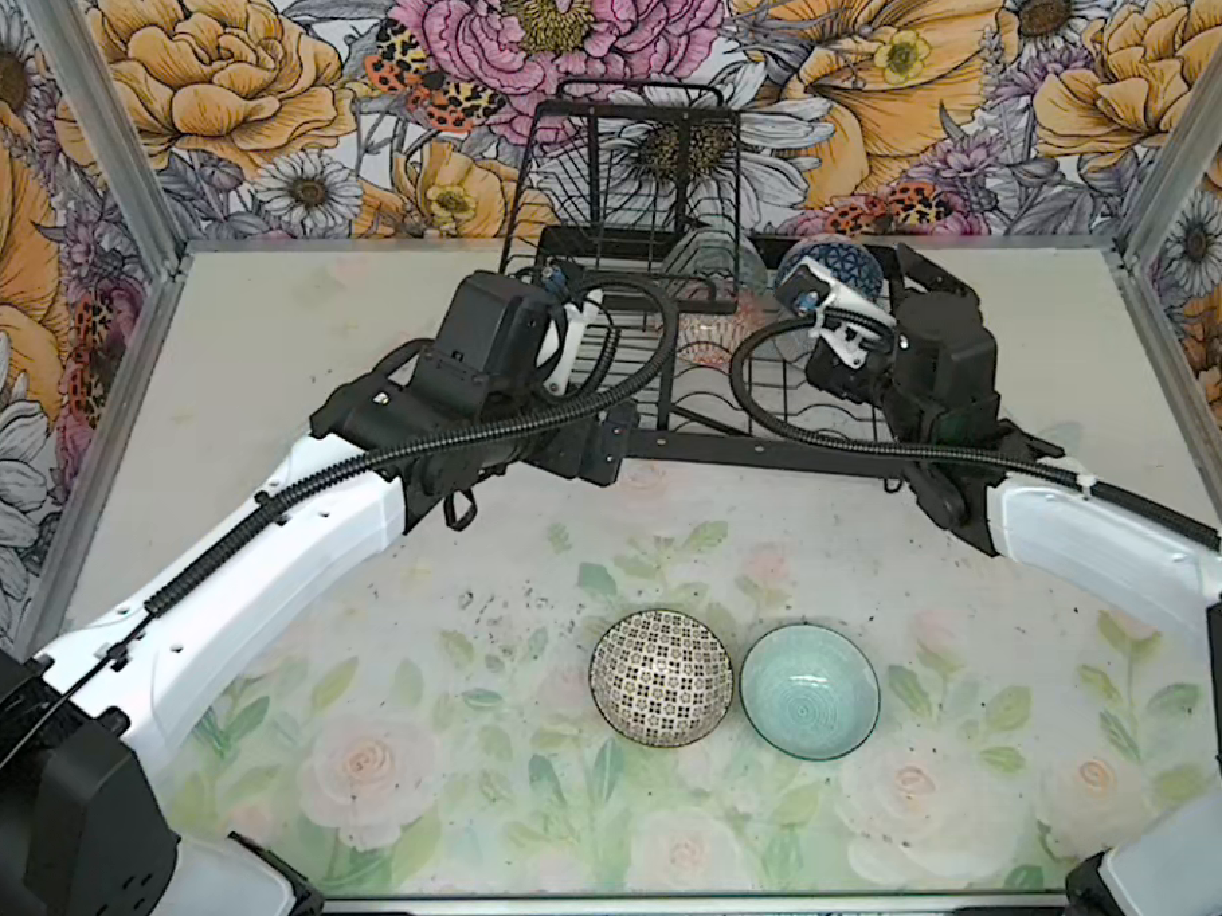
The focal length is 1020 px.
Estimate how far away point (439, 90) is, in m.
1.113
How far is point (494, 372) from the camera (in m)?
0.624
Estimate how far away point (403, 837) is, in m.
0.818
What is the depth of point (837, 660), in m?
0.880
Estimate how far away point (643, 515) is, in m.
1.008
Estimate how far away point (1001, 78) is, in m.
1.107
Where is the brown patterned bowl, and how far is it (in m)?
(660, 676), 0.890 m
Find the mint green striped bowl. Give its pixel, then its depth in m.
(809, 689), 0.879 m
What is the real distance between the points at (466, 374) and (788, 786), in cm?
48.1
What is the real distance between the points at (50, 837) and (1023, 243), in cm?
118.7
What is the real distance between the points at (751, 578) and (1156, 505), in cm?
45.4
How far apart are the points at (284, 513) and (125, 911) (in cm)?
18.3
